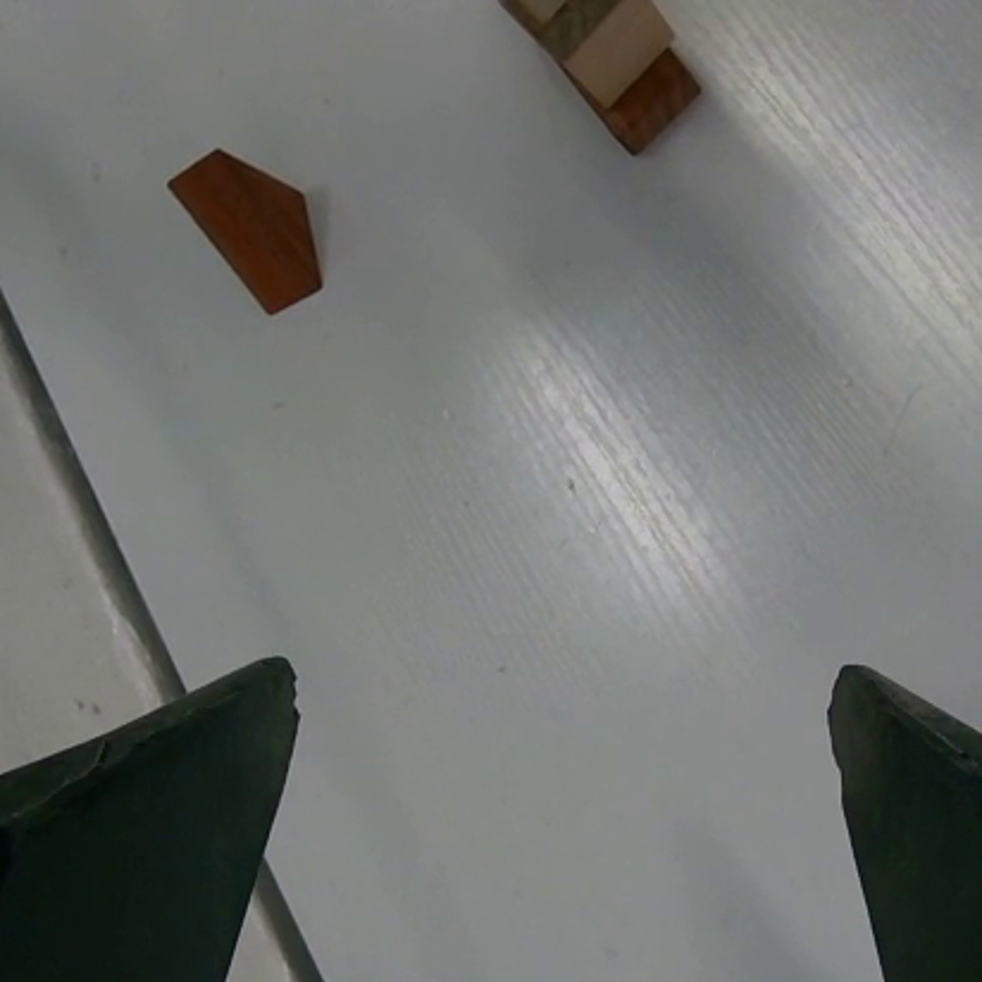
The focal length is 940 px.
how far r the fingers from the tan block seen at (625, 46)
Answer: 213 mm
